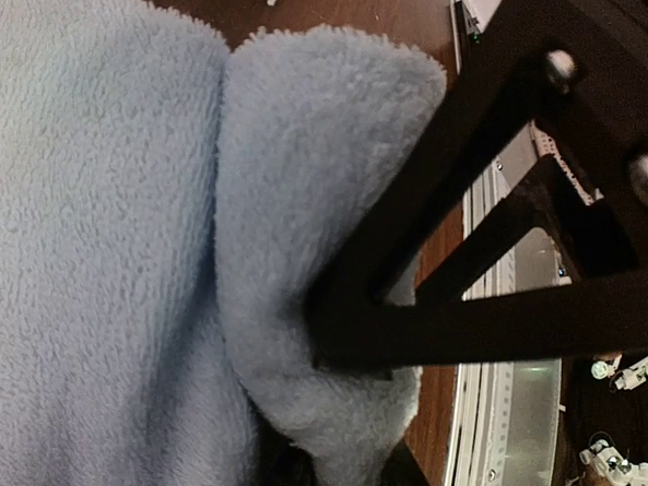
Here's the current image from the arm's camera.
Question: When you look at this picture and think about how far things are from the camera, which would you say is nearer, point (565, 474) or point (201, 170)?
Answer: It's point (201, 170).

Question: Along the viewing direction, how far away is point (364, 74)? Use millimeters.
Answer: 63 mm.

Question: Which object lies further away from the lens, point (281, 16) or point (242, 144)?
Answer: Point (281, 16) is further away.

Question: How far into the scene is point (174, 454), counting from the camera? Use millimeters.
Answer: 67 mm or so.

Question: Depth estimate for point (116, 109), please. Use millimeters.
Answer: I'd say 65 mm.

Question: Next, the distance between point (116, 109) and point (281, 16). Use millimeters.
Answer: ~94 mm

Question: Judging from the image, how far is point (174, 454) from point (242, 144)? Use millimeters.
Answer: They're about 67 mm apart.

